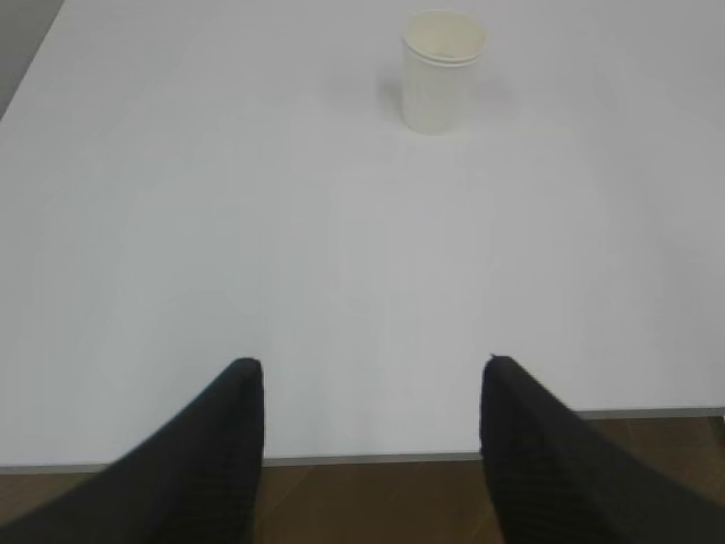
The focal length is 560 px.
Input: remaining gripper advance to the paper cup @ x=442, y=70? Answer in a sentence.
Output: In the pointing direction, the distance still to close between the jaws and the paper cup @ x=442, y=70 is 37.9 cm.
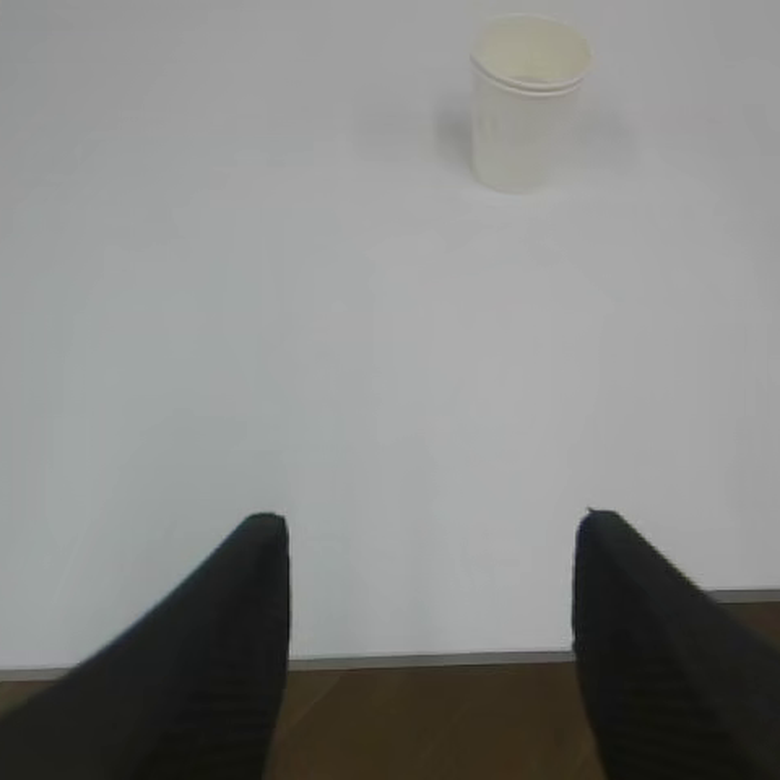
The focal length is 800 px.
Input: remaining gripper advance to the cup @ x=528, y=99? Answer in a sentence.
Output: In the pointing direction, the distance still to close between the jaws and the cup @ x=528, y=99 is 37.6 cm.
